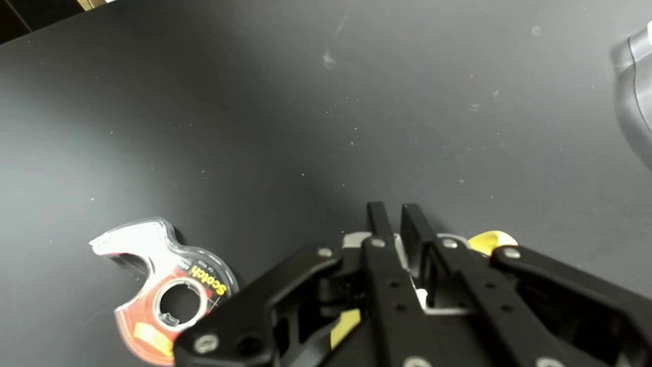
Does the spot at (551, 26) sit beyond the 54 centimetres mark from the camera? -> No.
Range to the spot at (309, 152) in centimetres? -> 27.2 centimetres.
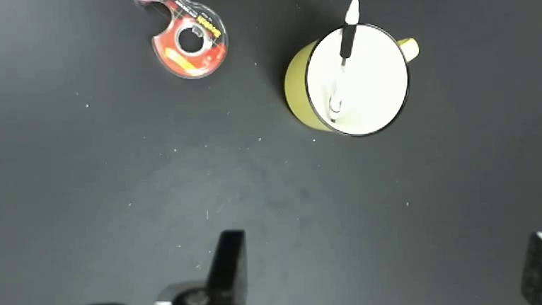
Does the pen at (347, 40) sit beyond the 20 centimetres mark from the camera? -> Yes.
Range to the red tape dispenser at (194, 44) in centimetres? -> 48.7 centimetres.
